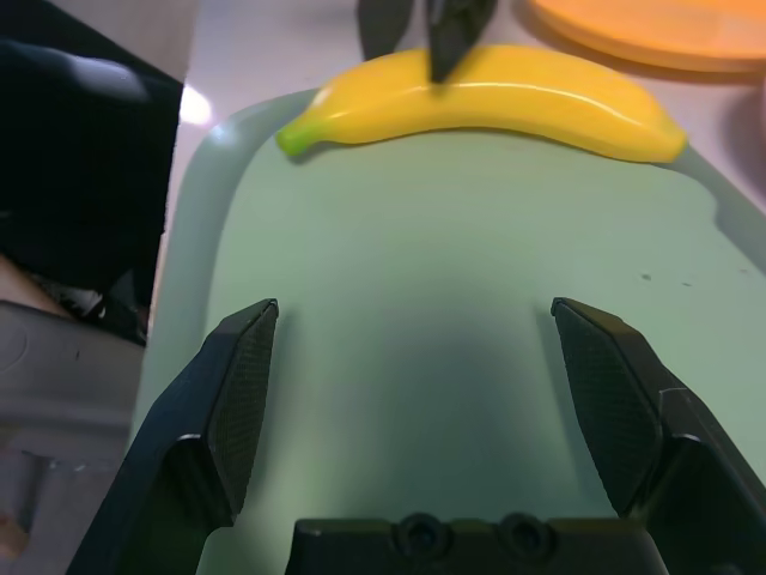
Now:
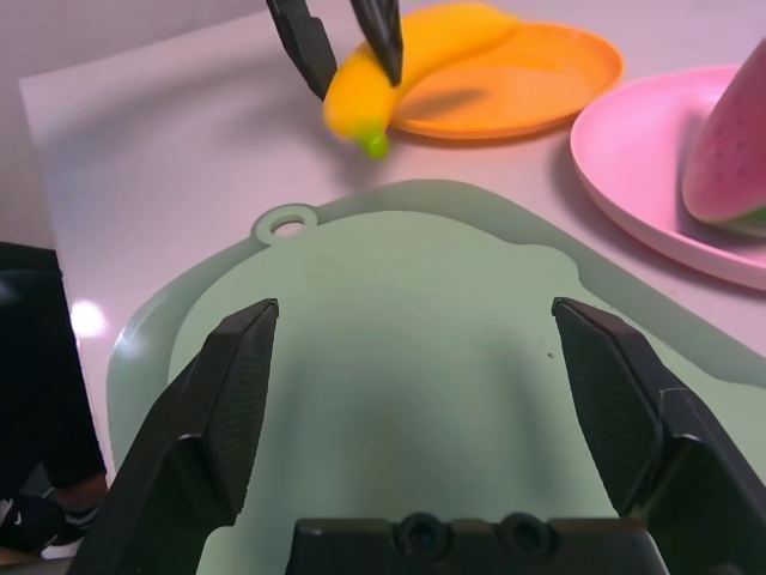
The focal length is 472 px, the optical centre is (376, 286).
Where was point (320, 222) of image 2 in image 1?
hidden
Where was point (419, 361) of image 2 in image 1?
[494, 242]
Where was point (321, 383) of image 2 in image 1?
[385, 229]
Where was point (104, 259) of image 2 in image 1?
[229, 68]
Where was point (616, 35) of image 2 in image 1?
out of view
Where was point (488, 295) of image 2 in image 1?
[596, 207]
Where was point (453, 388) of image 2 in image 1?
[518, 277]
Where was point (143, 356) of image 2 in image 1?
[231, 154]
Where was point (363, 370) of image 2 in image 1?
[432, 231]
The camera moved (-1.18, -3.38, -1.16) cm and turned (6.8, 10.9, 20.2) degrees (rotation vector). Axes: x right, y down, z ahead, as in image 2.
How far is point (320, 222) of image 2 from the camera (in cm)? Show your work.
Match in image 1: hidden, so can't triangulate
Depth ≈ 26.9 cm
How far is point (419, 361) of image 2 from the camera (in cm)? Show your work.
Match in image 1: (494, 242)
Lens distortion: small
Without the rotation = (494, 242) rotated by (-6.8, -10.9, -20.2) degrees = (391, 276)
Parallax in y = 276 − 361 = -85 px
Pixels from centre = 276 − 286 = -10 px
Depth = (focal length × move down − pixels from centre × move ahead) / parallax = (472 × (-3.38) − (-10) × (-1.16)) / (-85) = (-1595.36 − 11.6) / (-85) = -1606.96 / (-85) = 18.9 cm
